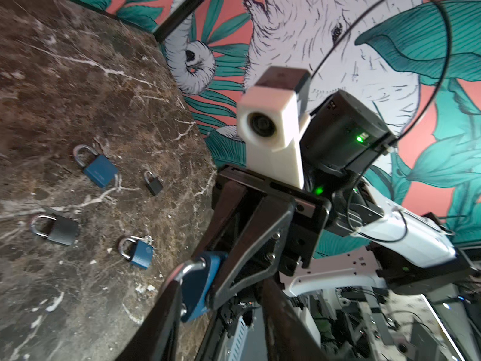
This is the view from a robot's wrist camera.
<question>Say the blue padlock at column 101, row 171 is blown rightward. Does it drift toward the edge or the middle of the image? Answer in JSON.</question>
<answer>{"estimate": "the middle"}</answer>
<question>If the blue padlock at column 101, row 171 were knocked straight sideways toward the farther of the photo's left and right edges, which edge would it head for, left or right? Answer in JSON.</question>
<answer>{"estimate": "right"}</answer>
